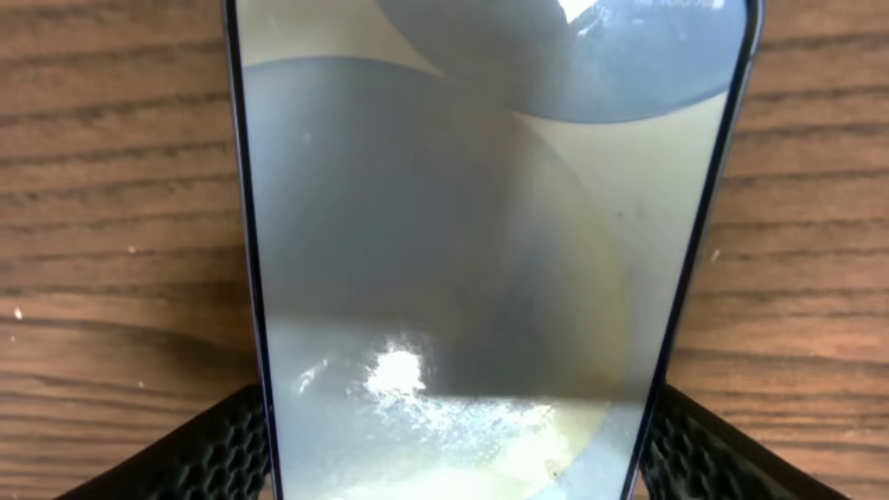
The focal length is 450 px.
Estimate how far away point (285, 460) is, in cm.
9.1
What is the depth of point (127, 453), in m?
0.103
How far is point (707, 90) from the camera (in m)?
0.067
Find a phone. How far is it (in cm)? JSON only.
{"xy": [482, 138], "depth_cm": 6.9}
